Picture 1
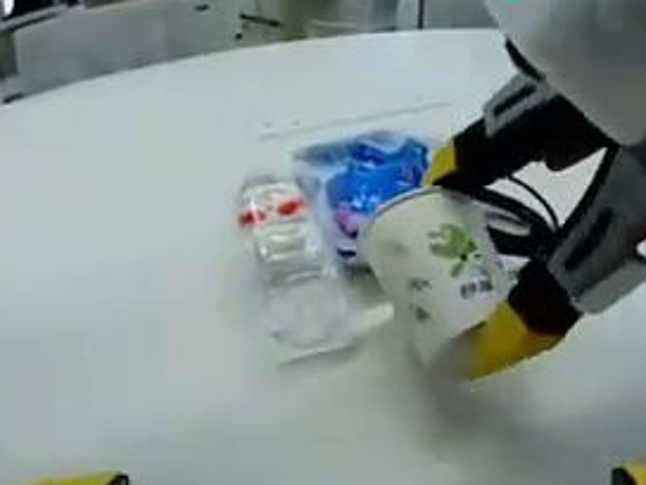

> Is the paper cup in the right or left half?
right
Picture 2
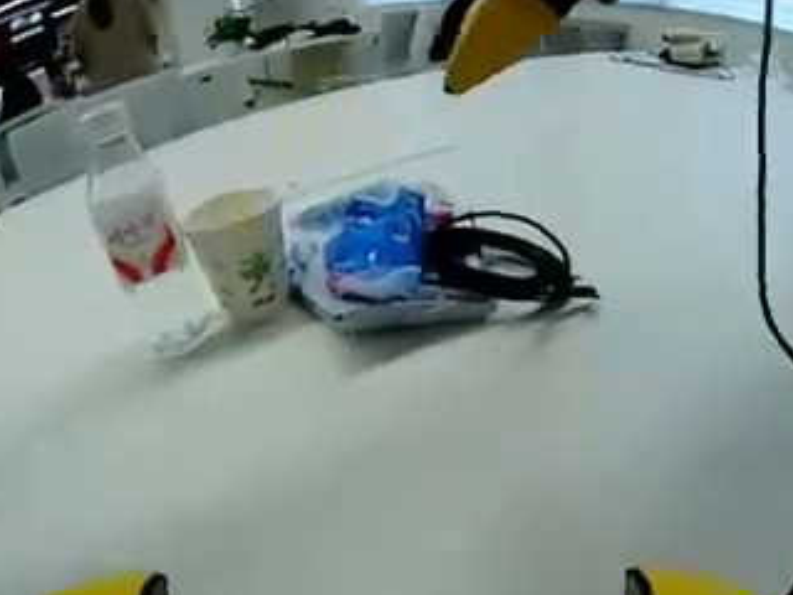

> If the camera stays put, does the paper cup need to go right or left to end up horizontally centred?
right
